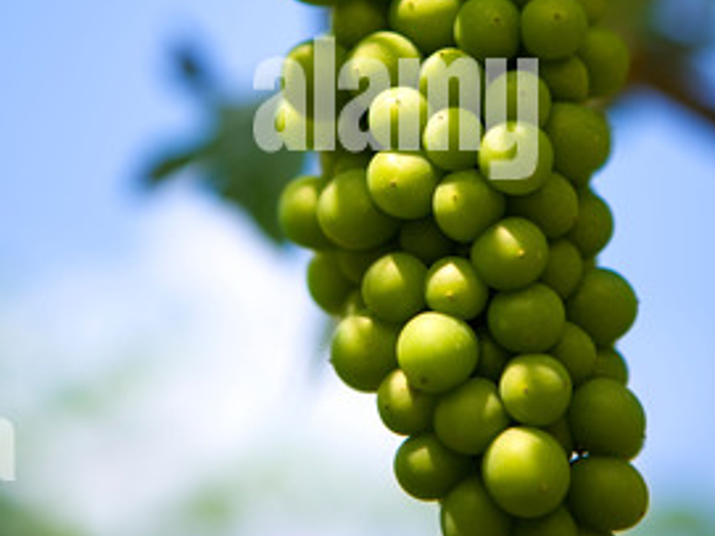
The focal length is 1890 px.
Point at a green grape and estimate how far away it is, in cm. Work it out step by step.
Position in the image: (526, 471)
Endpoints: (507, 429), (547, 513)
Apparent size = sqrt((547 - 507)**2 + (513 - 429)**2) = 93 px
True size ~ 1.7 cm
Distance from the camera = focal length * true size / apparent size = 1890 * 1.7 / 93 = 34.5 cm
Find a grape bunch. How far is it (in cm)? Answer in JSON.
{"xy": [460, 196], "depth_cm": 35.4}
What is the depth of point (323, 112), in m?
0.38
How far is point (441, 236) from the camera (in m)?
0.37
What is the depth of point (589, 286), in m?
0.36
